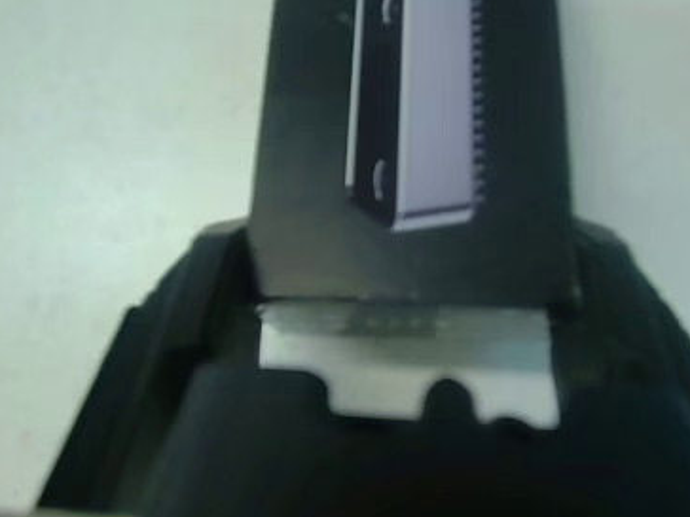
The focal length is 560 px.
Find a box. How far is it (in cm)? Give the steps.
Location: (412, 186)
Opposite edges: (268, 62), (560, 62)
Size in pixels = 560 - 268 = 292 px
Physical size ≈ 5.4 cm
Distance = focal length * physical size / size in pixels = 560 * 5.4 / 292 = 10.4 cm
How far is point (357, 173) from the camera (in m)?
0.098
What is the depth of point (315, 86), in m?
0.103
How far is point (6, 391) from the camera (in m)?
0.122
